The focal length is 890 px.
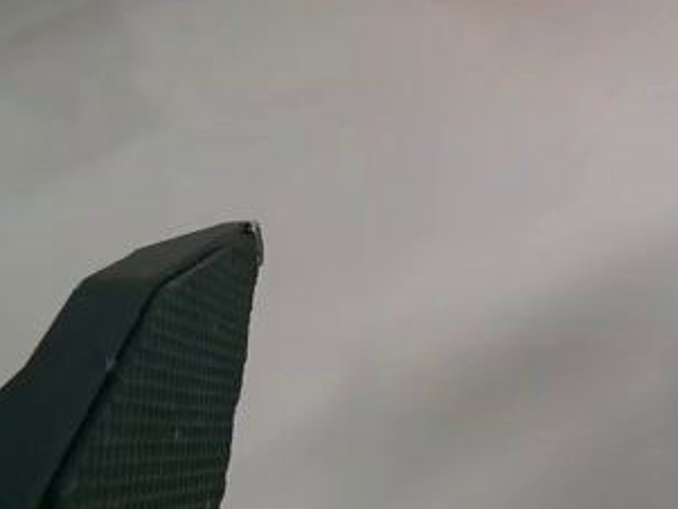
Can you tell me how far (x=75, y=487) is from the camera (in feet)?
0.212

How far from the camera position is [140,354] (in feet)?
0.239

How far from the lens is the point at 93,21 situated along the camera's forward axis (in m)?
0.270

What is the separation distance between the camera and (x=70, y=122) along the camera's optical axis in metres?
0.254

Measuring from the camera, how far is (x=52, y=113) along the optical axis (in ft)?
0.839

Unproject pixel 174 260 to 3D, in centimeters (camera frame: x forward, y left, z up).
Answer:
(8.7, 1.5, 0.0)

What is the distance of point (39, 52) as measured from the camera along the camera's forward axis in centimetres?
26.7

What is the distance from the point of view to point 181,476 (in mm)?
81

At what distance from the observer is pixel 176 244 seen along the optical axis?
0.095 m

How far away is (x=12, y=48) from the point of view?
0.880ft
